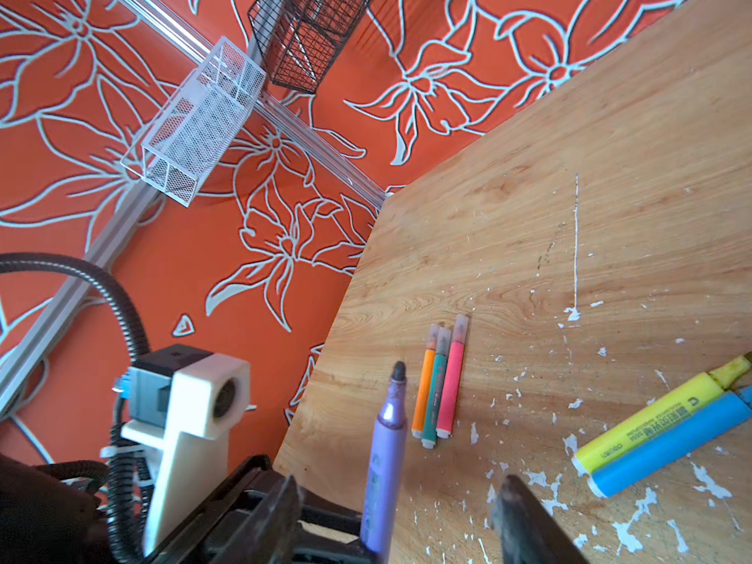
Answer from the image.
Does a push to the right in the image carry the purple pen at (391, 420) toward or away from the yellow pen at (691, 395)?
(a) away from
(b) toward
(b)

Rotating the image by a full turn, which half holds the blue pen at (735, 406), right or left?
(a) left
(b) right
(b)

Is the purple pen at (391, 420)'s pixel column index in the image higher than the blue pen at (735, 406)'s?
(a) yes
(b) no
(b)

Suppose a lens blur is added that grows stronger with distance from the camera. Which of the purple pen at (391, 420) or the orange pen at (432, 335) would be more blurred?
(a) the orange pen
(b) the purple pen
(a)

